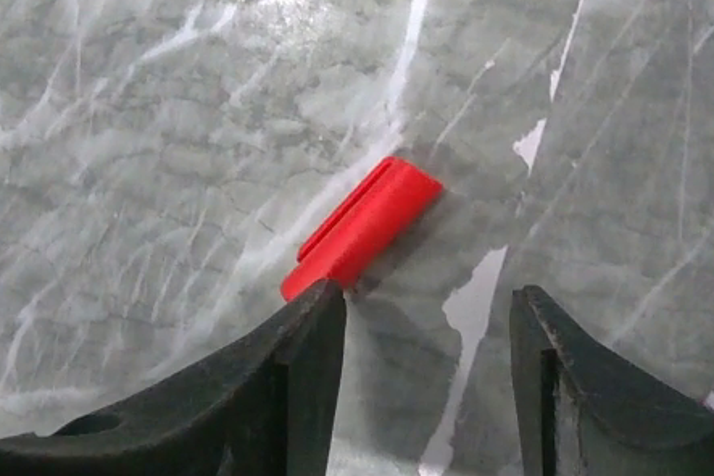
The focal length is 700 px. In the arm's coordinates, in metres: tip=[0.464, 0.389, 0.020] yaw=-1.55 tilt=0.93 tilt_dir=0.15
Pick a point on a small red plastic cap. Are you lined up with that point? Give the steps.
Small red plastic cap: at (397, 192)
Where the gripper would land if lowered straight down: (435, 299)
Error right in the picture: about -0.007 m
Error up in the picture: about 0.023 m
Picture right, in the arm's axes = (cos(yaw), sin(yaw)) = (cos(-1.55), sin(-1.55)) = (0.021, -1.000)
Picture up, in the arm's axes = (-sin(yaw), cos(yaw)) = (1.000, 0.021)
Move = error right * picture right + error up * picture up = -0.007 * (0.021, -1.000) + 0.023 * (1.000, 0.021) = (0.023, 0.007) m
New position = tip + move = (0.464, 0.389) + (0.023, 0.007) = (0.487, 0.396) m
Distance to move = sqrt(0.023^2 + 0.007^2) = 0.024 m
Lined up (within 0.02 m)? 0.024 >= 0.02, so no
